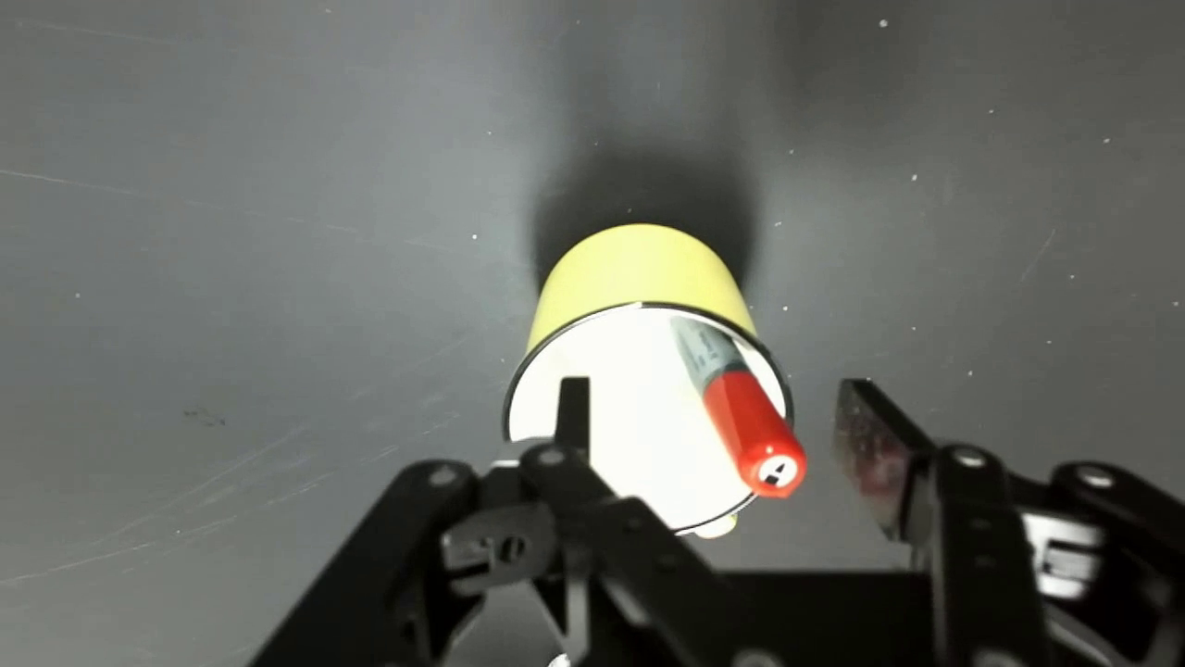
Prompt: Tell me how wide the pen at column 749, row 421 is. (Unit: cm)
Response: 1.7 centimeters

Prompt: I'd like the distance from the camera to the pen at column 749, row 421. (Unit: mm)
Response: 175 millimeters

